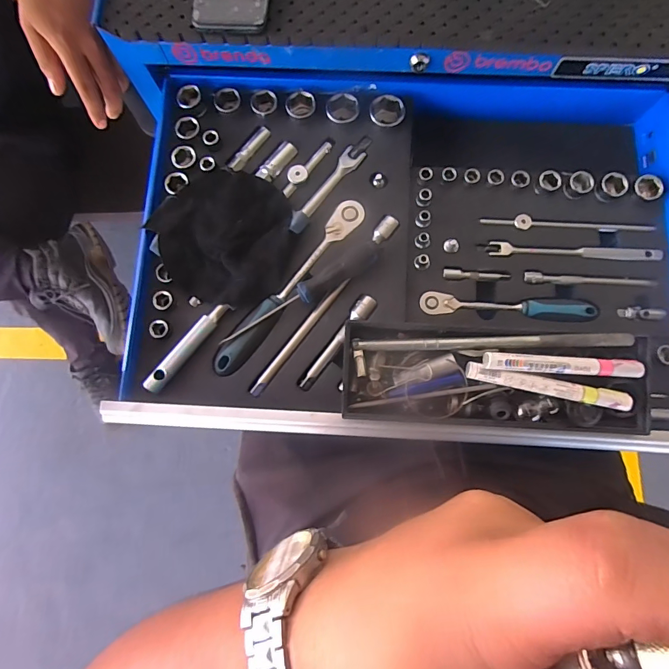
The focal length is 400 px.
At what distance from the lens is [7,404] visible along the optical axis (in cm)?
132.1

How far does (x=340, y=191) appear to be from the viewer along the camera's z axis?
45.5cm

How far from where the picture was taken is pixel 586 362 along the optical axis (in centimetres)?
35.3

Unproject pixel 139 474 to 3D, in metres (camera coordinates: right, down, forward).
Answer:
(-0.642, 0.461, 1.303)

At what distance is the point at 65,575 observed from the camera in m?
1.232

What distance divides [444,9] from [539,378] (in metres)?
0.374

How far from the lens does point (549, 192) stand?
446mm

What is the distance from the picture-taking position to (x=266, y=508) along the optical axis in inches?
16.66

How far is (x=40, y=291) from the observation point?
0.792 m

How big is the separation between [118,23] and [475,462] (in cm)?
57.5

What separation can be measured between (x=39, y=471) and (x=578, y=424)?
1.566m

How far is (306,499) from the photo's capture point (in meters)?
0.408

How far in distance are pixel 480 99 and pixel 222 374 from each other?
45.5cm

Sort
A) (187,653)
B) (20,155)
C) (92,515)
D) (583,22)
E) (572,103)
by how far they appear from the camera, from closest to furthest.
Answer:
(187,653) → (583,22) → (572,103) → (20,155) → (92,515)

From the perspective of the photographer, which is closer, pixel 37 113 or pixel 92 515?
pixel 37 113

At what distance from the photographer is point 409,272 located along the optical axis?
437mm

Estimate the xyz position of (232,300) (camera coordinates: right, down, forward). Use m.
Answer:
(-0.111, -0.037, 0.431)

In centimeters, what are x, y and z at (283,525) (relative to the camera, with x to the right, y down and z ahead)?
(-5.2, 19.4, 40.2)

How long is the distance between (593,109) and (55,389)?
1.581m

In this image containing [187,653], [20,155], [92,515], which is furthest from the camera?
[92,515]

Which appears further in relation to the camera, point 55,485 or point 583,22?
point 55,485

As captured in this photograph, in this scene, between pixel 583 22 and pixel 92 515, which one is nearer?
pixel 583 22

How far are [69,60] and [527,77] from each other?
1.601ft
